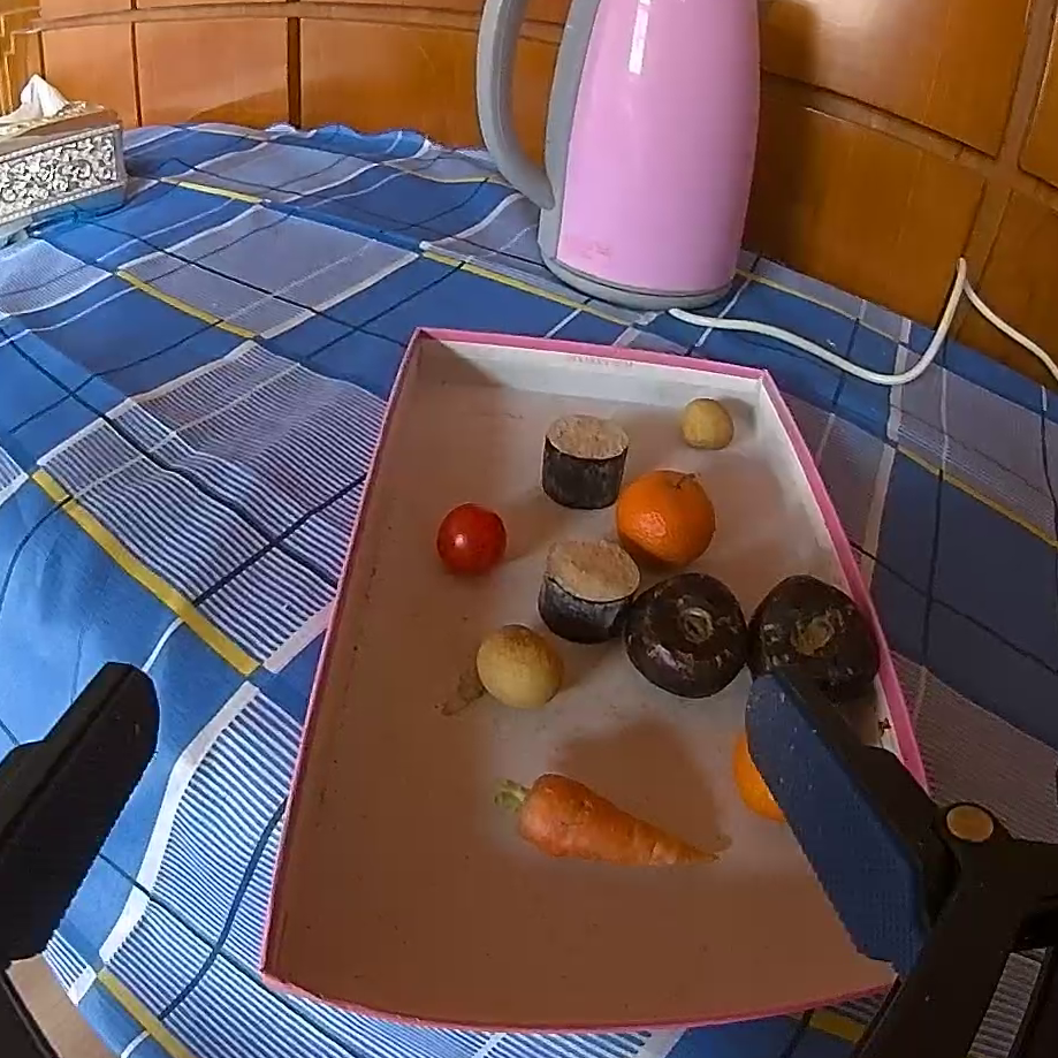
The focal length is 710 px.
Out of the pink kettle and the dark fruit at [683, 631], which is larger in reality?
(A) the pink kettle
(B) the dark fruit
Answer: A
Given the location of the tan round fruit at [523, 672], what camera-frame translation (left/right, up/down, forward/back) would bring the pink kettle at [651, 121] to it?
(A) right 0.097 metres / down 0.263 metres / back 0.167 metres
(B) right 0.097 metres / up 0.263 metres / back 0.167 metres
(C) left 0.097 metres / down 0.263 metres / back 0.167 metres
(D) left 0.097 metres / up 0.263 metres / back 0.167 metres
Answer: C
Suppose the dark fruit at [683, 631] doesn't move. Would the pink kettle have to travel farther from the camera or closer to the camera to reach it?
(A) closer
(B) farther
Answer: A
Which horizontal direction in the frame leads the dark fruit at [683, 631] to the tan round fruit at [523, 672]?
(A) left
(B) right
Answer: A
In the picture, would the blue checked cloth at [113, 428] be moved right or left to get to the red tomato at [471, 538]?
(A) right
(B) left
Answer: A
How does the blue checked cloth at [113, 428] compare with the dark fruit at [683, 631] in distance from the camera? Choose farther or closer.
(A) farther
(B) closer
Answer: A
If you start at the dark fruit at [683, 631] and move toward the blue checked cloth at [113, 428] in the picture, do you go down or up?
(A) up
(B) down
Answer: A
